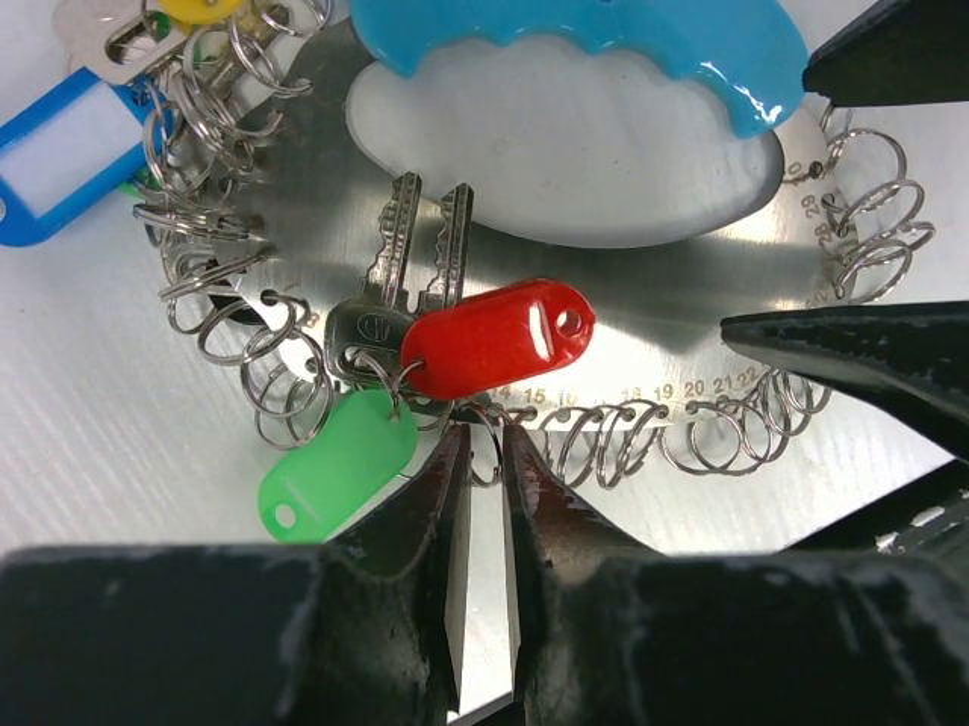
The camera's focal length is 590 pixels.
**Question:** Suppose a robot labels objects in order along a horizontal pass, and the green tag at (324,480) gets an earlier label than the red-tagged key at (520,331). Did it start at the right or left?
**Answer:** left

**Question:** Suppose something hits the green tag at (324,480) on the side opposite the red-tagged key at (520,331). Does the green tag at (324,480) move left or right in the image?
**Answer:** right

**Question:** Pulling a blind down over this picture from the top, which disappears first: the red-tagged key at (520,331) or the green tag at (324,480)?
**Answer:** the red-tagged key

